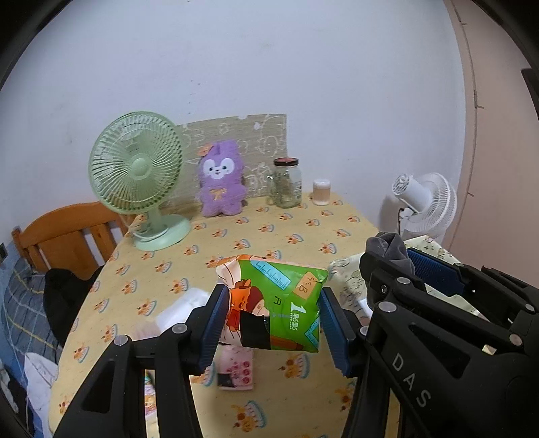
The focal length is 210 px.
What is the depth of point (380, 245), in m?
0.121
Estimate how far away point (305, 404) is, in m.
0.171
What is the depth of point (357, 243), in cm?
43.2
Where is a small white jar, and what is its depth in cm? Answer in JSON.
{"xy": [321, 192], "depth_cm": 60.2}
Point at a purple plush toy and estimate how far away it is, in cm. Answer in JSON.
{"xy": [221, 180], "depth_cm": 54.7}
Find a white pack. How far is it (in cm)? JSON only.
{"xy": [182, 312], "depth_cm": 23.8}
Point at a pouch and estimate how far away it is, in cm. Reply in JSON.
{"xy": [390, 249], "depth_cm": 11.5}
